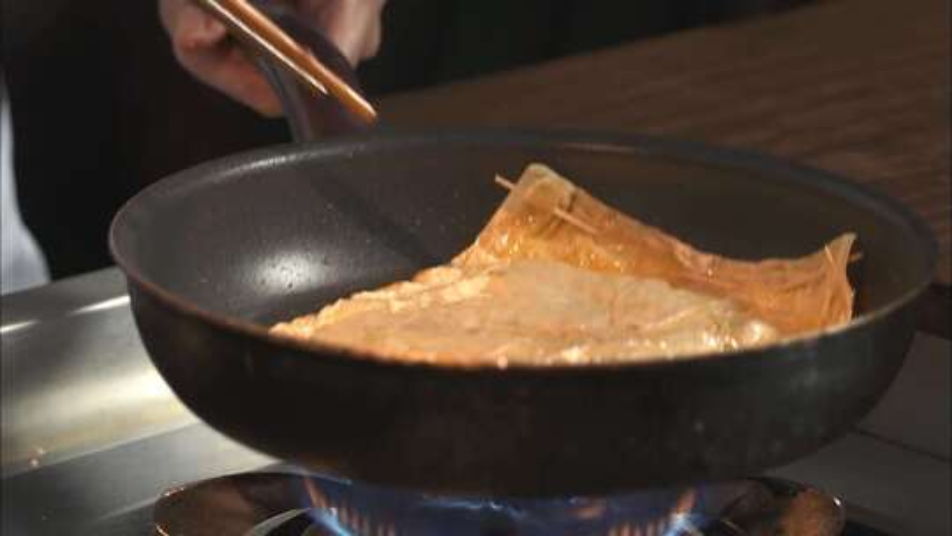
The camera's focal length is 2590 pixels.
Q: Could you tell me how far apart the golden brown crepe at <584, 291> and point <778, 439> really are? Answer in a sentence.
A: My estimate is 13.2cm.
Q: need distance the pan rim at <561, 143> to the frying pan at <498, 416>
Answer in a sentence.
A: They're about 20.4cm apart.
Q: If I'm looking through this camera, how far away is the frying pan at <498, 416>? Tell me briefly.
A: 70.7cm from the camera.
